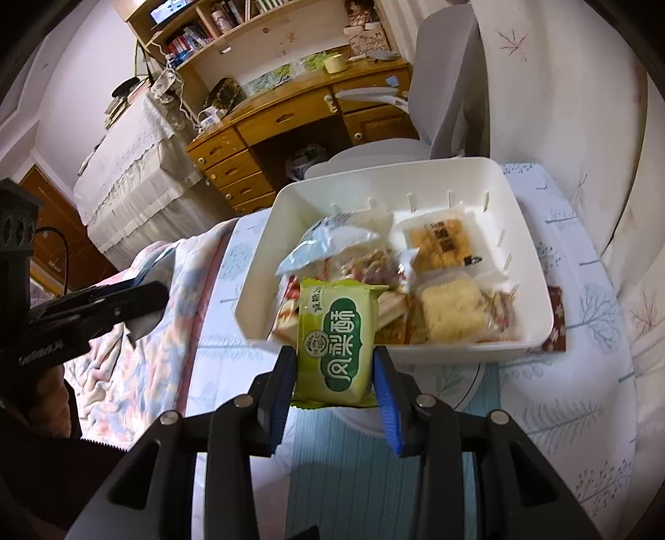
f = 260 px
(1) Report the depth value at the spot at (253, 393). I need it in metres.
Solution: 0.084
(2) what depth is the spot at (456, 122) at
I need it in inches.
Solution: 15.8
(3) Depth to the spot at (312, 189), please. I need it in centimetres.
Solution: 36.1
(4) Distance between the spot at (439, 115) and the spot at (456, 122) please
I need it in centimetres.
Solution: 3.9
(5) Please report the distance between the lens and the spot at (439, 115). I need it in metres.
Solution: 0.402
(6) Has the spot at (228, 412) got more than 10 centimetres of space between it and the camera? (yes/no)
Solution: No
